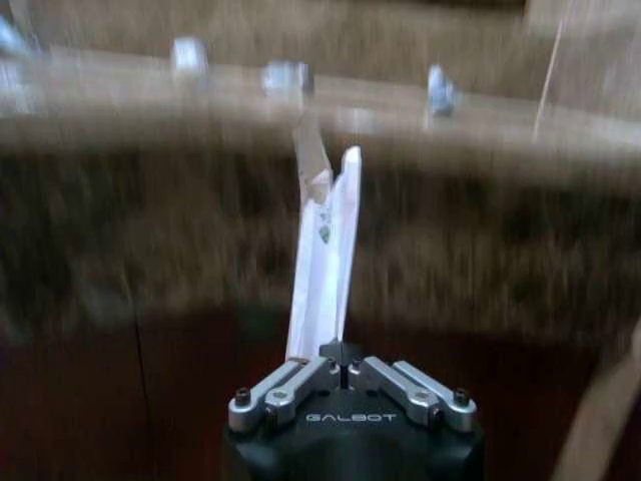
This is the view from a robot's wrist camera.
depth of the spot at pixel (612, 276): 0.431 metres
